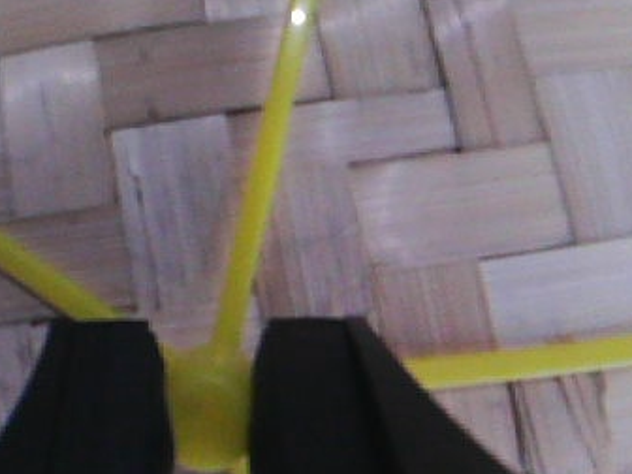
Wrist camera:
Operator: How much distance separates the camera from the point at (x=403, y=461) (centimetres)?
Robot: 8.7
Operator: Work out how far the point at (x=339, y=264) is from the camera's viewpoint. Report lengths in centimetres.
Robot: 14.0
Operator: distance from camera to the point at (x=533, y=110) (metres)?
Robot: 0.149
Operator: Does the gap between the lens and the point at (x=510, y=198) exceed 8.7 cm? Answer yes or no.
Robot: Yes
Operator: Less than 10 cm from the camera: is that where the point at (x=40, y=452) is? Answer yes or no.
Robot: Yes
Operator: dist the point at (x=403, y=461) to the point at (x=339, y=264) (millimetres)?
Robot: 56
